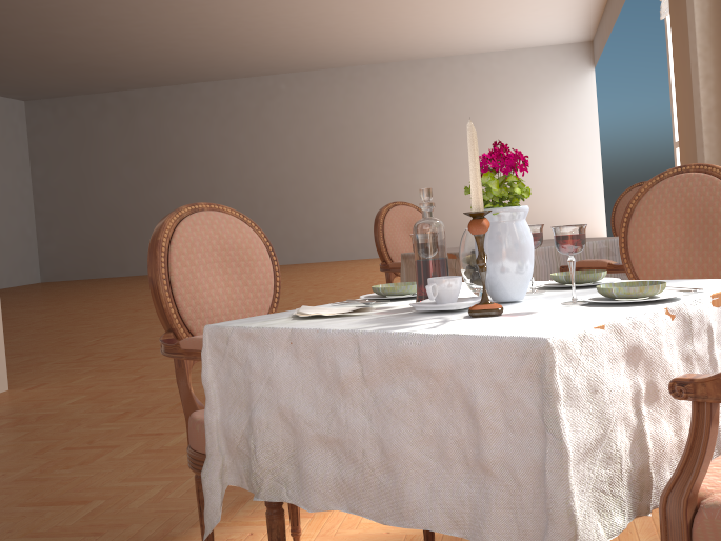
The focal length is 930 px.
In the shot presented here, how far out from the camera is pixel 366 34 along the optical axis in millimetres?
15943

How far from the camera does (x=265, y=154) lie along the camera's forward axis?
1969 cm

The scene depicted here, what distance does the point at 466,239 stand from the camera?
183cm

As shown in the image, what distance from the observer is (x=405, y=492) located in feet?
4.73

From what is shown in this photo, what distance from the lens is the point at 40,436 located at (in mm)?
4232

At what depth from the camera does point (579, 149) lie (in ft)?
60.7

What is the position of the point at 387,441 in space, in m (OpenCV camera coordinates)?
(0.04, 0.27, 1.46)

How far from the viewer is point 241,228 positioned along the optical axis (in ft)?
8.10

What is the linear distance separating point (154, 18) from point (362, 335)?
13.0 meters

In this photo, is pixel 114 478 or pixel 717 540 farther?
pixel 114 478

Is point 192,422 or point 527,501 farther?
point 192,422

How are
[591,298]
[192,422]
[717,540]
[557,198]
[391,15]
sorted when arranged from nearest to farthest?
[717,540] < [591,298] < [192,422] < [391,15] < [557,198]

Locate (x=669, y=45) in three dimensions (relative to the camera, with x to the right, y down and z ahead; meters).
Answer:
(2.77, -2.01, 8.24)

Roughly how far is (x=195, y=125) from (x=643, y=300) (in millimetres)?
19104

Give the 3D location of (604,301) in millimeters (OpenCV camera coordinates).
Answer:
(406, 52, 1543)

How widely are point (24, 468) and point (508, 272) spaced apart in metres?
2.61

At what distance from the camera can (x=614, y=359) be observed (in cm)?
137

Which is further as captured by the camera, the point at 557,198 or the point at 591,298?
the point at 557,198

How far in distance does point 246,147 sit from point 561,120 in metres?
6.56

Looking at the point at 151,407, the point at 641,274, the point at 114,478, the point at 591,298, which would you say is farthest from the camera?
the point at 151,407

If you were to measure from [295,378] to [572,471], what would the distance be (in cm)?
54

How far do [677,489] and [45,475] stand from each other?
278 centimetres

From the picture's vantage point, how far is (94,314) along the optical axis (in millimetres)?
10846
